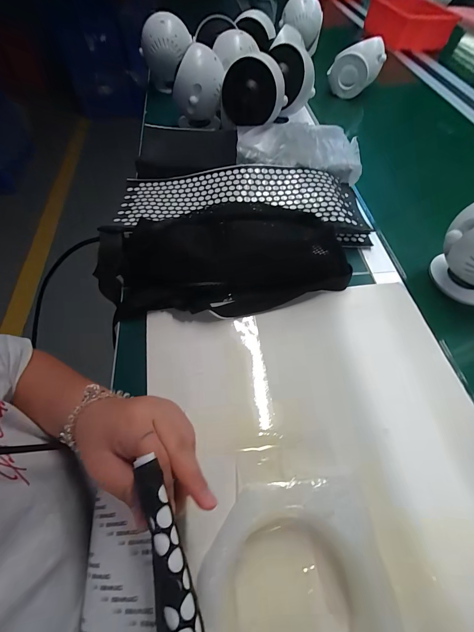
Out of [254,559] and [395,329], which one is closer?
[254,559]

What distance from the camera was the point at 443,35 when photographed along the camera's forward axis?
2.905ft

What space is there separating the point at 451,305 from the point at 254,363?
65.3cm

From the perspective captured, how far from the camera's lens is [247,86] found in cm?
48.6

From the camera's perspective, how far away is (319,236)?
0.339 metres

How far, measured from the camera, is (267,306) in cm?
35.8

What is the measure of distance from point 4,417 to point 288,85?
665mm

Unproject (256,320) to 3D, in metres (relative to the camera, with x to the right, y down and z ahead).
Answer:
(0.024, 0.006, 0.354)

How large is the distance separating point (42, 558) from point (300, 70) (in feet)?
2.470

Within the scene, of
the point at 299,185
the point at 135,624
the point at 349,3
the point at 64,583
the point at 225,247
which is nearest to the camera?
the point at 135,624

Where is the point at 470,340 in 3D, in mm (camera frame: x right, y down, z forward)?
(599, 63, 718)

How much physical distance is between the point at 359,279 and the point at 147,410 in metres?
0.331

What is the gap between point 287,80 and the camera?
529 mm

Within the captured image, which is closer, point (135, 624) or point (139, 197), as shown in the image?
point (135, 624)

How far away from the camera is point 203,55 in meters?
0.504

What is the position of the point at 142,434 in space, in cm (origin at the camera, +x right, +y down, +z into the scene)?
(-6.5, 8.1, 19.1)

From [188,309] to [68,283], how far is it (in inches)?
7.52

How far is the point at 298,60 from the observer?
1.695 feet

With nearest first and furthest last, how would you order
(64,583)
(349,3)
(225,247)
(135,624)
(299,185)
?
(135,624), (64,583), (225,247), (299,185), (349,3)

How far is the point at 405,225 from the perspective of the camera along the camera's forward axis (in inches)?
48.65

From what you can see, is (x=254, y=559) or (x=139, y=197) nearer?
(x=254, y=559)

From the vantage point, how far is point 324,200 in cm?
42.2

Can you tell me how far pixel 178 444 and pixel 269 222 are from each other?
0.842 feet
